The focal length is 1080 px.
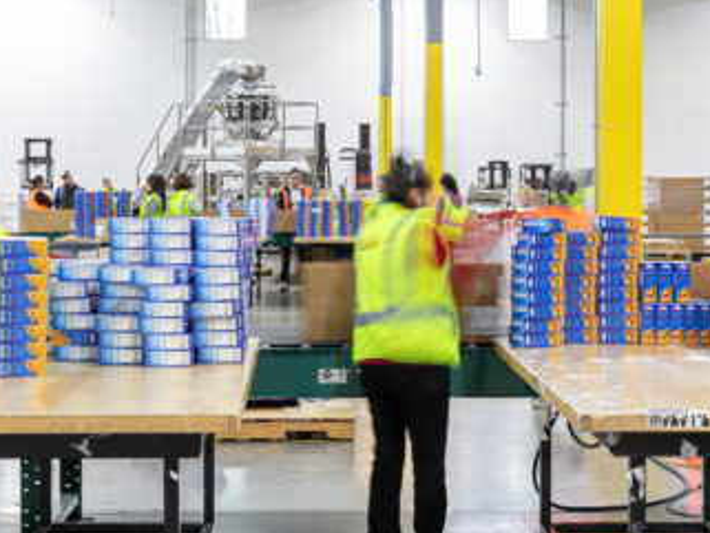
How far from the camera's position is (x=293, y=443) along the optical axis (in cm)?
805

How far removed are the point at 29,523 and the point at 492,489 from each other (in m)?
2.90

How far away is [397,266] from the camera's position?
471 cm

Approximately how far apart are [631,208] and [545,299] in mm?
1968

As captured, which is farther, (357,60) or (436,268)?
(357,60)

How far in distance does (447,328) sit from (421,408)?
373 millimetres

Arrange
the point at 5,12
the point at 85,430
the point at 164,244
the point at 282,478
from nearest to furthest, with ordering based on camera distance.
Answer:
the point at 85,430 → the point at 164,244 → the point at 282,478 → the point at 5,12

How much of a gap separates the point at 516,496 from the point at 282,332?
2110 mm

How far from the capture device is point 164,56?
2966cm

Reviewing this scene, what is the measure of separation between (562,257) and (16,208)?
52.3 feet

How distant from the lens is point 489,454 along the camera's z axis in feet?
25.5

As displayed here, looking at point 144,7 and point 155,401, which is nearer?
point 155,401

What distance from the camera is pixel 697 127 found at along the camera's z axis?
3168cm

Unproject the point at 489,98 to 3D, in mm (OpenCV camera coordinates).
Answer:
(3887, -4864, 30804)

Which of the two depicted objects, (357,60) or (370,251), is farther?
(357,60)

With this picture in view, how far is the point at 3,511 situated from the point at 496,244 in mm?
3239

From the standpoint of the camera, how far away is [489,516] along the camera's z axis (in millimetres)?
6314

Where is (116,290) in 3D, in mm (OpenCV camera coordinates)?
(-948, 92, 4270)

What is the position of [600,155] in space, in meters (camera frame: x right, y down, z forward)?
(1.53, -0.70, 6.71)

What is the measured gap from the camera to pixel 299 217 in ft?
46.1

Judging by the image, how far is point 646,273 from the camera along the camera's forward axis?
205 inches

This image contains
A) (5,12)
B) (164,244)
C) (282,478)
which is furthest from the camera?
(5,12)

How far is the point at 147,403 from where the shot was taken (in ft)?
11.5
